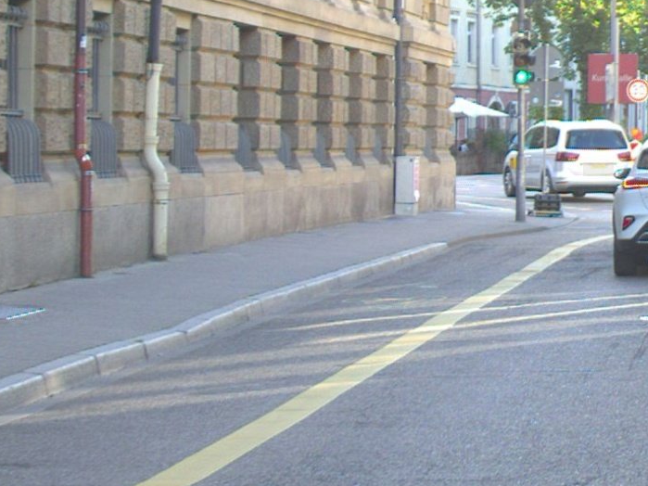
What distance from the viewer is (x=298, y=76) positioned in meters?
41.6

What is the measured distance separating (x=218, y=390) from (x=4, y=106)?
815cm

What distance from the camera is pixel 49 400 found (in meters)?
18.6

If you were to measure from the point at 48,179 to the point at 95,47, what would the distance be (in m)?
2.44

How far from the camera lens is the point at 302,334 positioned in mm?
23871

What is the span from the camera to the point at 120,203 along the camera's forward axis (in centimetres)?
3048

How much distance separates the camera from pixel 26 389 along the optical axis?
18.6 metres

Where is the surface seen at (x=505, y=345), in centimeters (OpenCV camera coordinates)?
(127, 72, 2229)

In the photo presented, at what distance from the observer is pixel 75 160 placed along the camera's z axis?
28916 millimetres

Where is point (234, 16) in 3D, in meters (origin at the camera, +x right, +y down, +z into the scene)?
(-1.05, -2.63, 37.18)

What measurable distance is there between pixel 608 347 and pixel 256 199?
16.6 metres

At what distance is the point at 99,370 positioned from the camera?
67.3ft

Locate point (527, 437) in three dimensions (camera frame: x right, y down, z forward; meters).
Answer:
(1.00, 0.95, 15.56)

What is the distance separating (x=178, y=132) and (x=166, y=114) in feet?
0.77

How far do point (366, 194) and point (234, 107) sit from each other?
1050 cm

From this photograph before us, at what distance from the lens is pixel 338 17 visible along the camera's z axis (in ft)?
147

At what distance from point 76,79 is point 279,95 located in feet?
38.9

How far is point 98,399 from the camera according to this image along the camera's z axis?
18503mm
